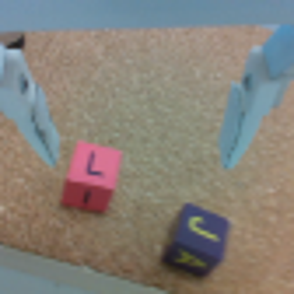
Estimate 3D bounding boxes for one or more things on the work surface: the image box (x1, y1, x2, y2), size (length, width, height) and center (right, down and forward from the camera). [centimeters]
purple letter cube: [164, 203, 228, 276], [3.6, 3.4, 3.5], [3.4, 6.9, 26.8] cm
pink letter cube: [63, 140, 122, 210], [5.3, 3.7, 3.5], [-4.0, 1.9, 28.3] cm

